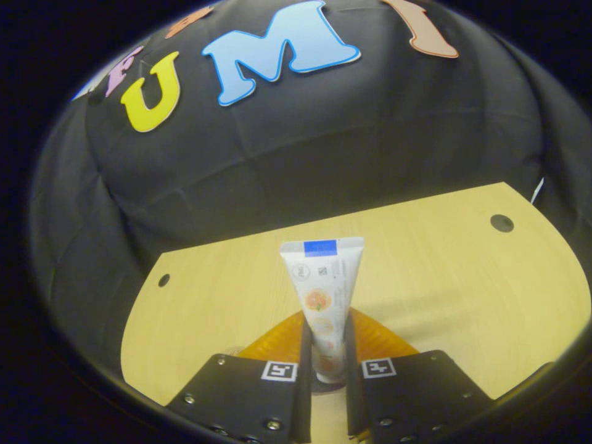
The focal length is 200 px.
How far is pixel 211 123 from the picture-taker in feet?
1.392

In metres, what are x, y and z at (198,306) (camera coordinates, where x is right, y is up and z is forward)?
(-0.190, -0.171, 0.319)

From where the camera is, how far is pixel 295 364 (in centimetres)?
6.7

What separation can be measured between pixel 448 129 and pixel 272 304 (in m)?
0.553

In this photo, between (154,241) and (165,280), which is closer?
(165,280)

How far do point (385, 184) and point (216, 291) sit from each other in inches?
17.84

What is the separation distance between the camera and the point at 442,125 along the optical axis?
0.327 m

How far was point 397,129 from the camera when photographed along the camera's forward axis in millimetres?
362

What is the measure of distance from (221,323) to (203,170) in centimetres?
43.5

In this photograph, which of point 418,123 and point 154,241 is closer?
point 418,123

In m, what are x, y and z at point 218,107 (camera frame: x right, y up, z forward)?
(-0.196, 0.319, 0.396)

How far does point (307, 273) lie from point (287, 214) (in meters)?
0.447

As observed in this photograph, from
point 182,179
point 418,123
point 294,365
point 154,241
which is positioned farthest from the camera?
point 154,241

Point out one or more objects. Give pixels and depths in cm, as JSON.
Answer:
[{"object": "toothpaste", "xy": [322, 290], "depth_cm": 9.7}]

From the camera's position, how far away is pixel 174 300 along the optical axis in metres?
0.351

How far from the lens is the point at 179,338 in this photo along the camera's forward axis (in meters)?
0.260

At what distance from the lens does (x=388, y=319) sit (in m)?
0.202

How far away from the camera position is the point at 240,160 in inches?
18.61
